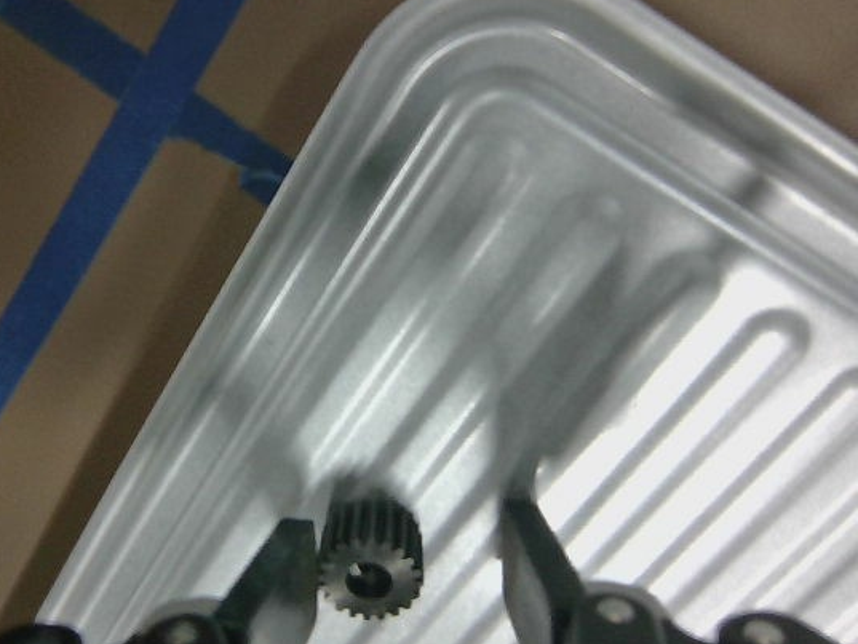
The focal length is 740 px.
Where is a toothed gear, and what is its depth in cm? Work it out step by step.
Position in the image: (369, 553)
Edge pixels: (371, 496), (371, 617)
Apparent size = 617 - 496 = 121 px
Physical size ~ 2.4 cm
Depth = focal length * physical size / apparent size = 740 * 2.4 / 121 = 14.7 cm
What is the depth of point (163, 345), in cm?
14.9
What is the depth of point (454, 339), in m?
0.142
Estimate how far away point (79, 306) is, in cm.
14.8
